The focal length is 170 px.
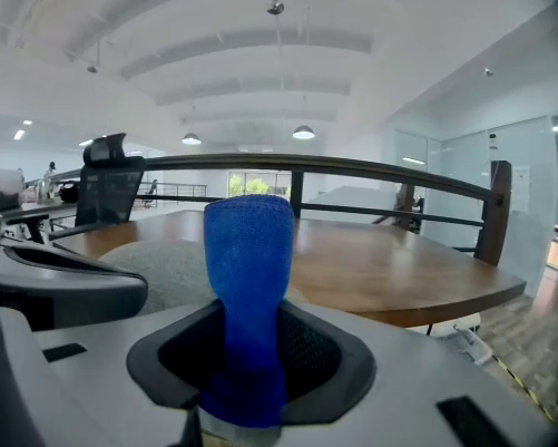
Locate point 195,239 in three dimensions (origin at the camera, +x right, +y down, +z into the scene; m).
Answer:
(-0.182, 0.036, 0.341)

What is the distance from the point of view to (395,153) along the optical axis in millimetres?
2907

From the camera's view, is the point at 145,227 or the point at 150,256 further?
the point at 145,227

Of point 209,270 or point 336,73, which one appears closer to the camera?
point 209,270

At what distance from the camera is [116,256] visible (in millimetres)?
123

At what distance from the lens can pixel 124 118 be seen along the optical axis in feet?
9.121

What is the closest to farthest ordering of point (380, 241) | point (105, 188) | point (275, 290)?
1. point (275, 290)
2. point (380, 241)
3. point (105, 188)

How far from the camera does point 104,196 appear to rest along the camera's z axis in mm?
578

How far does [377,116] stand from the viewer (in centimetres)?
249.3

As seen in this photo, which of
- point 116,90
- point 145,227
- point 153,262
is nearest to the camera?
point 153,262

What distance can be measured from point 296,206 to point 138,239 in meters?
0.645

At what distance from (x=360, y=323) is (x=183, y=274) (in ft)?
0.434

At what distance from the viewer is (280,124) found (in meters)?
4.734

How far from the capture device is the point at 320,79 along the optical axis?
3.138 metres

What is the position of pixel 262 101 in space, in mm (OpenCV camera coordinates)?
(-361, -3291, 3944)

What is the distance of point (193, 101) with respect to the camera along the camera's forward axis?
3685mm

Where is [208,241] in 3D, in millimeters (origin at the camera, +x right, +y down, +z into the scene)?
(-42, 11, 96)

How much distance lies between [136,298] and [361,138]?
422.4 centimetres

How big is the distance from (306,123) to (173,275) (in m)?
5.540

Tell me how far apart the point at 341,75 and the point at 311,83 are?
2.327 ft

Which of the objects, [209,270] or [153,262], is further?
[153,262]

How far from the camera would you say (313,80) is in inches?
125.24

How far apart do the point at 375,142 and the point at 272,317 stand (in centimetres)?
374.7
